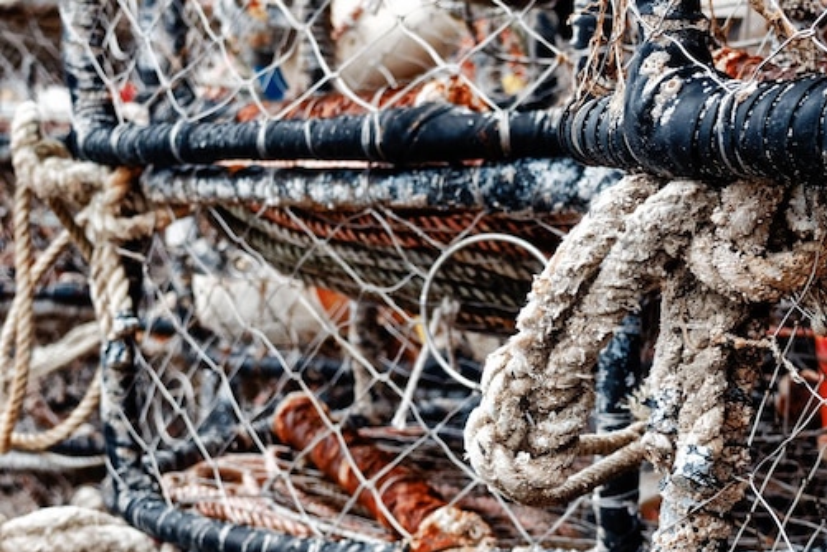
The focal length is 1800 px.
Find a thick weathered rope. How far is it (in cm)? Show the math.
Pixel: (595, 308)
Opposite edges: (482, 476), (737, 185)
Size in pixels = √((737 - 482)² + (476 - 185)²) = 387 px
Actual size ≈ 22.6 cm
Depth = focal length × actual size / size in pixels = 1800 × 22.6 / 387 = 105.1 cm
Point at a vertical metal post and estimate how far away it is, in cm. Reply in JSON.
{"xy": [623, 486], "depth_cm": 140.2}
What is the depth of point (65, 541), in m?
1.712
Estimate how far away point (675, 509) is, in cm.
108.1
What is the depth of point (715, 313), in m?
1.067
